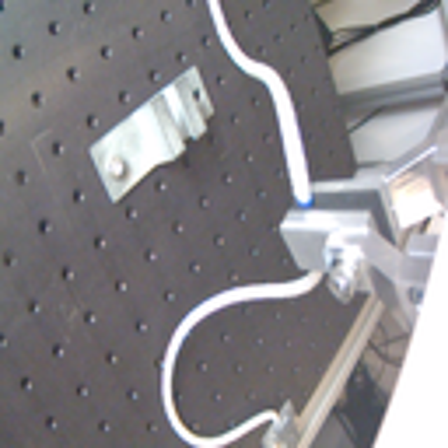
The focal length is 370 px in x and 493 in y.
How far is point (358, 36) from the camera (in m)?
1.033
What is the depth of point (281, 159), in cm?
31.0
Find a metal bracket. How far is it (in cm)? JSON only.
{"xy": [155, 134], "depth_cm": 22.0}
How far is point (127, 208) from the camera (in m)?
0.232
